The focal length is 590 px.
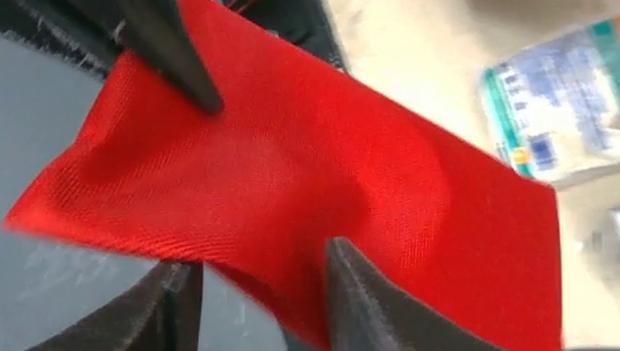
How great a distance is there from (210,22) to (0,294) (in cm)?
55.4

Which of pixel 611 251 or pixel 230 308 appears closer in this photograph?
pixel 611 251

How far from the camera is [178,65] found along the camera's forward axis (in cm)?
16.7

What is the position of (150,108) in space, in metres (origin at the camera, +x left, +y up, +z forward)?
(0.043, 0.018, 0.158)

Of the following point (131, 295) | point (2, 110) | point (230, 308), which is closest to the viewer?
point (131, 295)

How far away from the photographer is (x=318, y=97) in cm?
19.9

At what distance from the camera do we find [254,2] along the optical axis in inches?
19.91

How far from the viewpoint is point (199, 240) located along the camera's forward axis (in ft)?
0.44

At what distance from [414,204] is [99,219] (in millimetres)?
100

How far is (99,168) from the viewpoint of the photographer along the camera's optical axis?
13.8cm

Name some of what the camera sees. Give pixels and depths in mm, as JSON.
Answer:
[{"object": "red pouch", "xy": [321, 176], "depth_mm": 177}]

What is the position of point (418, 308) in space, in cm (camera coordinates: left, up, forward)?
(-1.8, -2.2, 9.9)

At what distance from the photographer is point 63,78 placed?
622 millimetres

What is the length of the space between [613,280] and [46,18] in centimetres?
33.5

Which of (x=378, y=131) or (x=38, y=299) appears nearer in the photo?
(x=378, y=131)

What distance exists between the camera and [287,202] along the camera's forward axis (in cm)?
16.0

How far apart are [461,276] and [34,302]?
1.736 feet

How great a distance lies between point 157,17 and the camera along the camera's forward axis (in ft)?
0.56
